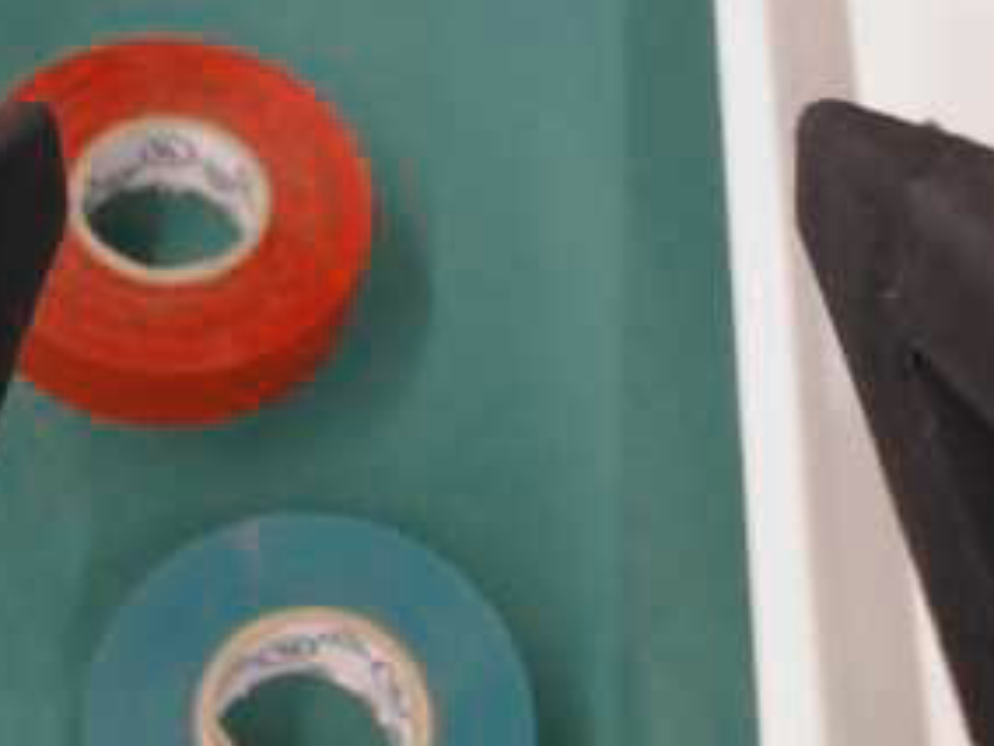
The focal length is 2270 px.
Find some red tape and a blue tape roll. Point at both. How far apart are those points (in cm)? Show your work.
Red tape: pixel (159, 344), depth ≈ 37.6 cm
Blue tape roll: pixel (348, 604), depth ≈ 35.6 cm
Offset in the image plane ≈ 5.0 cm
Depth offset = 37.6 - 35.6 = 2.0 cm
Straight-line distance = √(offset in the image plane² + depth offset²) = √(5.0² + 2.0²) = 5.4 cm
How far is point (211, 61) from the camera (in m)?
0.41
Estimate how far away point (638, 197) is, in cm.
43.4
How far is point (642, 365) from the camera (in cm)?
41.2
